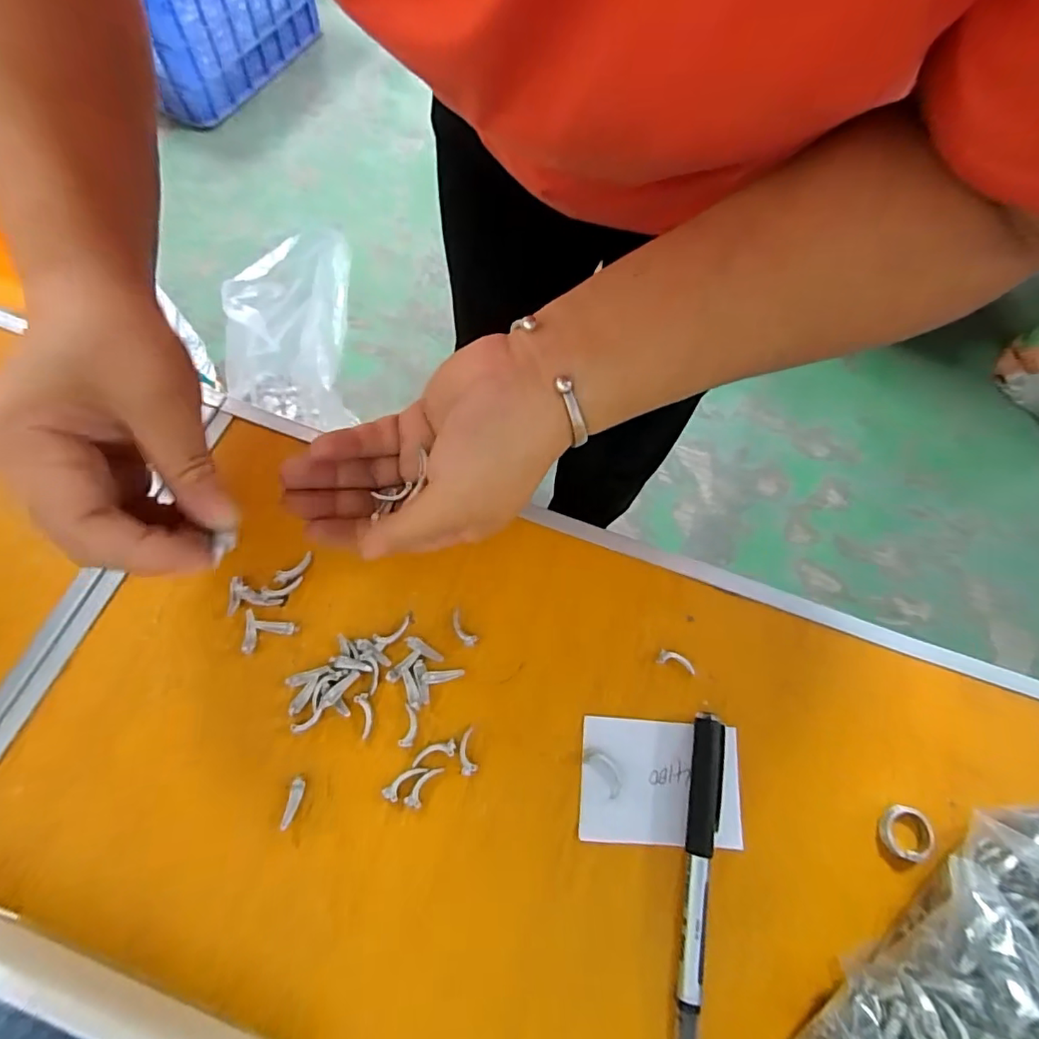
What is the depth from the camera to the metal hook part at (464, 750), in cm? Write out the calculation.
Opposite edges: (465, 730), (471, 776)
Real size across the line of sight ≈ 2.1 cm
Size in pixels = √((471 - 465)² + (776 - 730)²) = 46 px
Focal length ≈ 550 px
Distance = focal length × real size / size in pixels = 550 × 2.1 / 46 = 25.1 cm
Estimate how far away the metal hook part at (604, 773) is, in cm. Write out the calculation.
Opposite edges: (584, 750), (619, 794)
Real size across the line of sight ≈ 2.6 cm
Size in pixels = √((619 - 584)² + (794 - 750)²) = 56 px
Distance = focal length × real size / size in pixels = 550 × 2.6 / 56 = 25.5 cm
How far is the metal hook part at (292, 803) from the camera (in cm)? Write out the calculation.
Opposite edges: (300, 776), (286, 830)
Real size across the line of sight ≈ 2.5 cm
Size in pixels = √((300 - 286)² + (830 - 776)²) = 56 px
Distance = focal length × real size / size in pixels = 550 × 2.5 / 56 = 24.6 cm
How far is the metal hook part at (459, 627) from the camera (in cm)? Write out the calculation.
Opposite edges: (452, 614), (475, 645)
Real size across the line of sight ≈ 1.9 cm
Size in pixels = √((475 - 452)² + (645 - 614)²) = 39 px
Distance = focal length × real size / size in pixels = 550 × 1.9 / 39 = 26.8 cm
